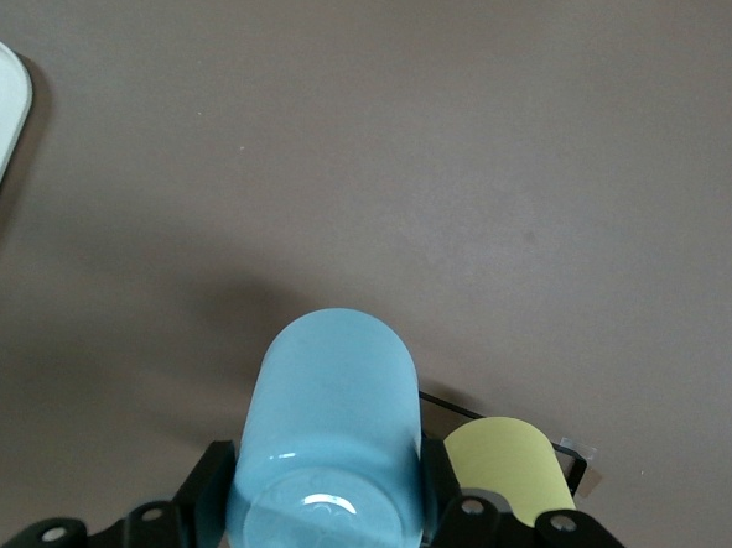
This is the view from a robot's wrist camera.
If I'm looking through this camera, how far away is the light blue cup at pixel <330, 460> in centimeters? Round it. 13 centimeters.
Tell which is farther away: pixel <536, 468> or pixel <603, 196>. Pixel <603, 196>.
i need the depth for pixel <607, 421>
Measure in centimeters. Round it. 38 centimeters.
